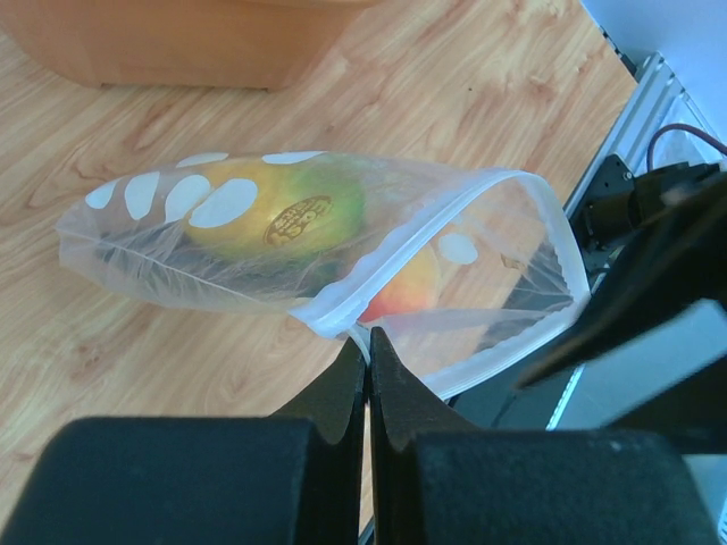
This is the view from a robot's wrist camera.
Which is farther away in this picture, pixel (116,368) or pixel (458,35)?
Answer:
Pixel (458,35)
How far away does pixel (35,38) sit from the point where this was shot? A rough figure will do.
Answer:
26 centimeters
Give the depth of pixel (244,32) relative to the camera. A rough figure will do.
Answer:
27 centimeters
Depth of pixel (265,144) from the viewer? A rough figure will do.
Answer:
39 centimeters
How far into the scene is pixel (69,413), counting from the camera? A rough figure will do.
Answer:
31 centimeters
